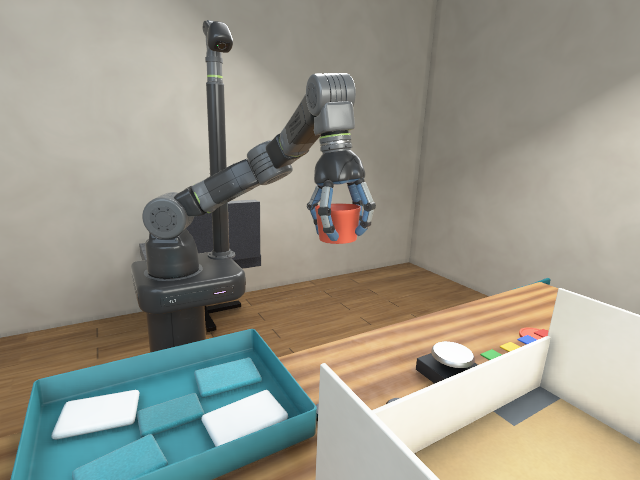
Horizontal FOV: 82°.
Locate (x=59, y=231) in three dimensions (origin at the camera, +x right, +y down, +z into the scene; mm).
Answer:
(-1590, -52, 2252)

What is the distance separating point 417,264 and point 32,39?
3.387 meters

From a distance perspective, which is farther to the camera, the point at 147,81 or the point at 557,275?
the point at 557,275

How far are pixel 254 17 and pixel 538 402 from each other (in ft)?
8.845

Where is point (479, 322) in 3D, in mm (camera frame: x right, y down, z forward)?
(482, 249, 1115)

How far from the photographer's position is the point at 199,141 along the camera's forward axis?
8.301 ft

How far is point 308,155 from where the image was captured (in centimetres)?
297.8

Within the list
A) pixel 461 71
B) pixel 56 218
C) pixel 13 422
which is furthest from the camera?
pixel 461 71

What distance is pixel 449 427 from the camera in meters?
0.669

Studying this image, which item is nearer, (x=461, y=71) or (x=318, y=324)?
(x=318, y=324)

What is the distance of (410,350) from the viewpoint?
954mm

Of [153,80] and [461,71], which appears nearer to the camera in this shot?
[153,80]

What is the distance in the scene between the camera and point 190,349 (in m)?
0.842

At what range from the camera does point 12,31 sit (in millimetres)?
1926

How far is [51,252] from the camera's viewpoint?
2258 millimetres

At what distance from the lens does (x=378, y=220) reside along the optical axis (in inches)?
138.93

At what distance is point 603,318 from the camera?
69.8 cm

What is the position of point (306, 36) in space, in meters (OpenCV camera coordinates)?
(-0.100, -1.503, 2.724)

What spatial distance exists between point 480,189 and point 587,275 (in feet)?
3.288

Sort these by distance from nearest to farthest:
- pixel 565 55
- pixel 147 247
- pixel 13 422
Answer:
pixel 147 247, pixel 13 422, pixel 565 55

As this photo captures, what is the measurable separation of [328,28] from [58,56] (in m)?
1.788

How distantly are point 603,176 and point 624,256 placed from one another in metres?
0.508

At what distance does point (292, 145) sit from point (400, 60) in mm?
2817
